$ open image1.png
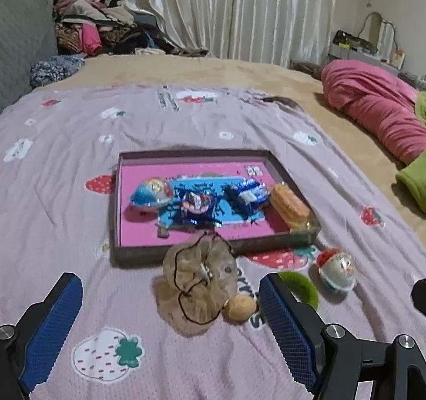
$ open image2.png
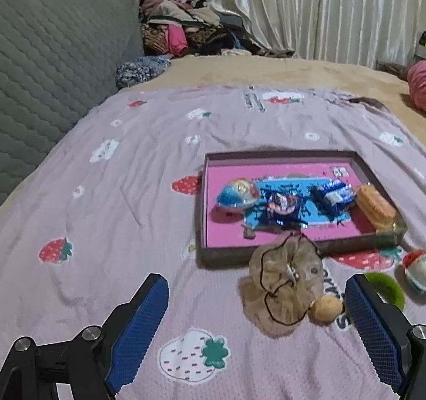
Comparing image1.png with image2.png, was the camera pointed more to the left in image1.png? no
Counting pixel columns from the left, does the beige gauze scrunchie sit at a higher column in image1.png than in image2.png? no
